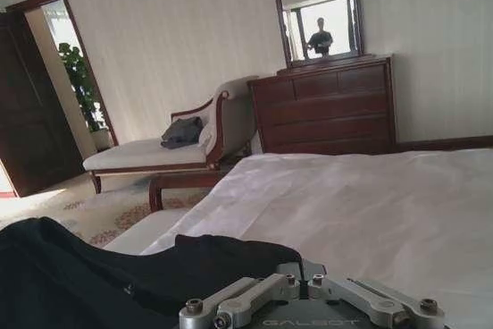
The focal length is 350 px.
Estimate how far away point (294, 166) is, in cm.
135.5
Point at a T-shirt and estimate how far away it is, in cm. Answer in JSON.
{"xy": [322, 37], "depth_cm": 304.4}
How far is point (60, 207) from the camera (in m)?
3.514
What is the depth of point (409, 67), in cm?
295.4
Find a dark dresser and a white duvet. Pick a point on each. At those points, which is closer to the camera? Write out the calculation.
Dark dresser: pixel (324, 108), depth ≈ 283.1 cm
White duvet: pixel (467, 229), depth ≈ 75.0 cm
Depths: 75.0 < 283.1
Closer to the camera: white duvet
